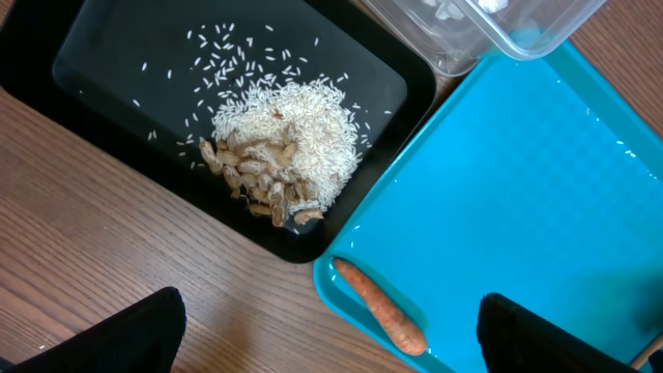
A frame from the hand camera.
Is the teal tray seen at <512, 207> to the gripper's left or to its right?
right

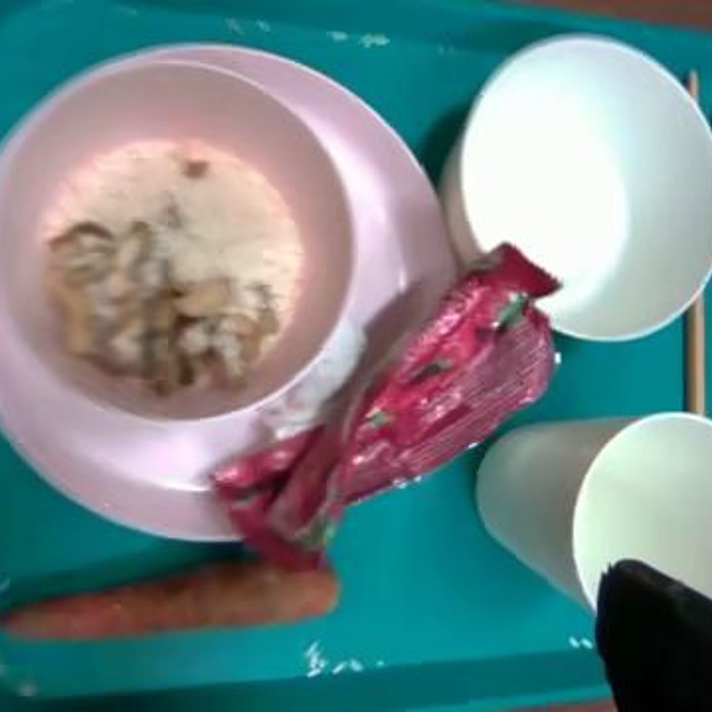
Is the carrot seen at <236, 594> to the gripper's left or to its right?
left

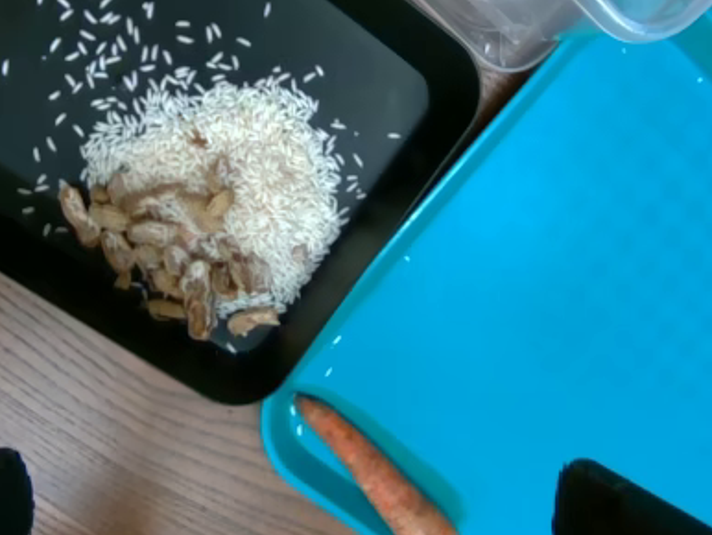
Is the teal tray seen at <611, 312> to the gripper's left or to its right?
right

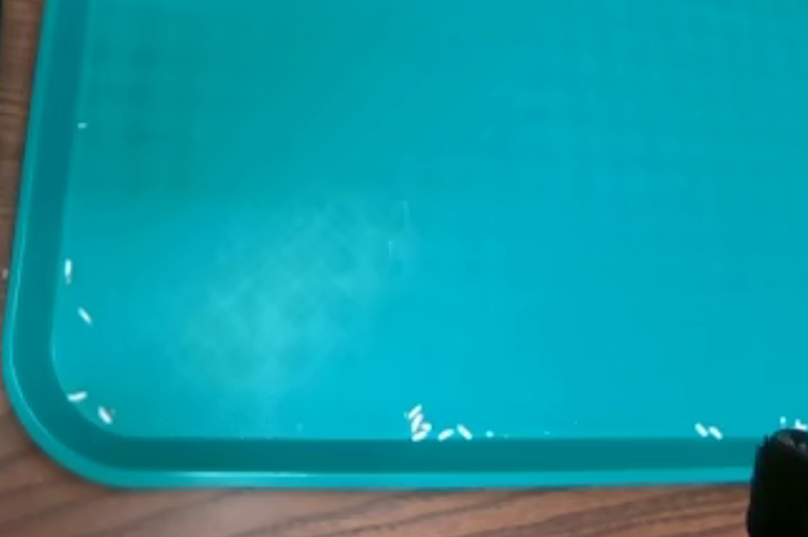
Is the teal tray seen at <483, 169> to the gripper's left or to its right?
right

